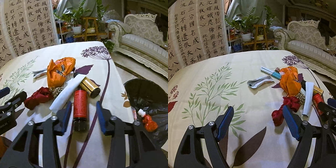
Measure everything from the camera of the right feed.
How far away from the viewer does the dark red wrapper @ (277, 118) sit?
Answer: 0.117 meters
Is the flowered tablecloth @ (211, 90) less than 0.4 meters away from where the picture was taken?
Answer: yes
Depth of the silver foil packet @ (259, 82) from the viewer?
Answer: 0.201 meters
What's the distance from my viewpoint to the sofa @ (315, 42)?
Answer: 1.262 meters
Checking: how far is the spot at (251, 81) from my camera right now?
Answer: 0.207 meters
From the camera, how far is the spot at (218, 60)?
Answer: 0.354 meters
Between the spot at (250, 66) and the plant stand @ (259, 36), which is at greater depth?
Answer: the plant stand @ (259, 36)
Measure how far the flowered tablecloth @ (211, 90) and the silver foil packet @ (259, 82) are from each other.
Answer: 0.136 meters
